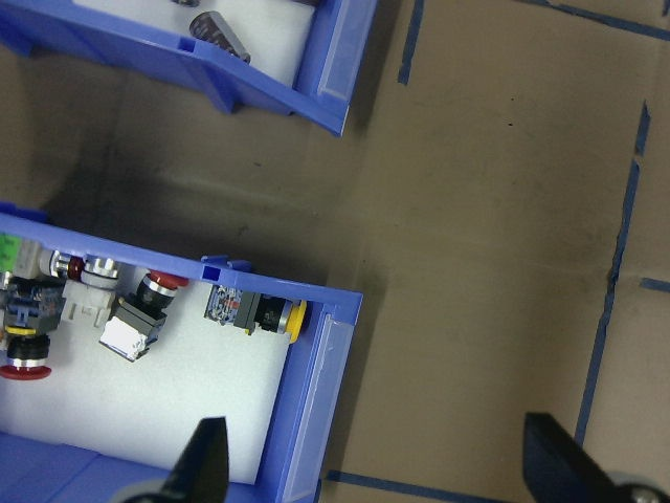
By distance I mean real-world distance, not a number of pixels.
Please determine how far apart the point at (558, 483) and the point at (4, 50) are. 53.4 centimetres
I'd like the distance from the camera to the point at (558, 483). 12.1 centimetres
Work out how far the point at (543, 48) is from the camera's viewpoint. 46.1 centimetres
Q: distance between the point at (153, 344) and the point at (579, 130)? 44.0 centimetres
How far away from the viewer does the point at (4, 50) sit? 43.6 centimetres
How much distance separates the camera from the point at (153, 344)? 42.1 centimetres
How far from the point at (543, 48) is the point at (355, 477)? 44.4 centimetres
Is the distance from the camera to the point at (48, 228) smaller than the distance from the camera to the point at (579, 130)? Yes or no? yes
